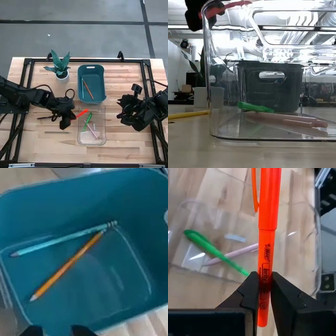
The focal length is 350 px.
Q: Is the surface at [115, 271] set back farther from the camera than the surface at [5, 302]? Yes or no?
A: Yes.
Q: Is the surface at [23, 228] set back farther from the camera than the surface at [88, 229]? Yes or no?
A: No.
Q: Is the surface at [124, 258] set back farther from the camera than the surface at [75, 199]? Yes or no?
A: Yes.
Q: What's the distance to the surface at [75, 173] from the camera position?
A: 584 mm.
